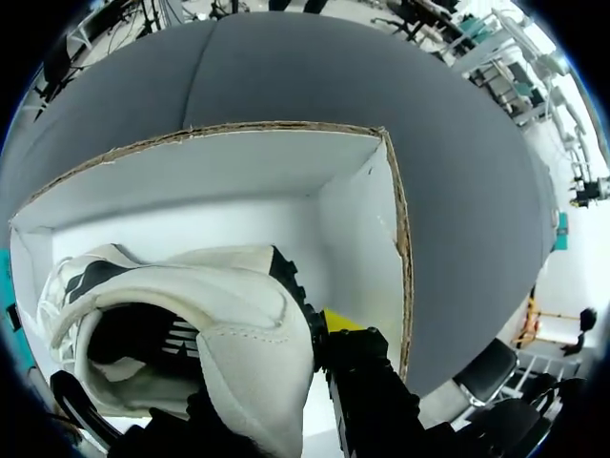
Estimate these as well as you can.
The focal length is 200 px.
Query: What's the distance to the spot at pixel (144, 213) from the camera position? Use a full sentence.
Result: In this image, the depth of the spot at pixel (144, 213) is roughly 13.9 centimeters.
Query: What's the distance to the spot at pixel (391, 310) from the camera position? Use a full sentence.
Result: In this image, the depth of the spot at pixel (391, 310) is roughly 8.7 centimeters.
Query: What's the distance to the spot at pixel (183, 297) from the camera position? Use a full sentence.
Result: In this image, the depth of the spot at pixel (183, 297) is roughly 6.3 centimeters.
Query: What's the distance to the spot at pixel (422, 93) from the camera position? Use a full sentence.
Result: In this image, the depth of the spot at pixel (422, 93) is roughly 23.0 centimeters.
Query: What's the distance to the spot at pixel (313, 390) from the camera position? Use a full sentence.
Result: In this image, the depth of the spot at pixel (313, 390) is roughly 16.2 centimeters.
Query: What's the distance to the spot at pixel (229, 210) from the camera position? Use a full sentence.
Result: In this image, the depth of the spot at pixel (229, 210) is roughly 15.9 centimeters.
